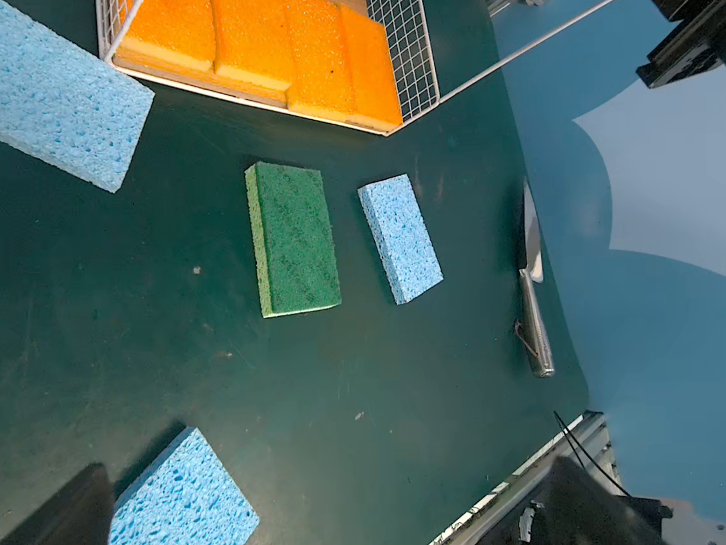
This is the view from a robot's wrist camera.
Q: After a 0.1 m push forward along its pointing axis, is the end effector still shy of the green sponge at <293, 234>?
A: Yep.
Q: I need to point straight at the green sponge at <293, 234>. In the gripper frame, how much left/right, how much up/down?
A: 3.1 cm left, then 8.2 cm down.
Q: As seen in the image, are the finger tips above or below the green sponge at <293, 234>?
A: Below.
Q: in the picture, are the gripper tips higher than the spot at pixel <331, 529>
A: Yep.
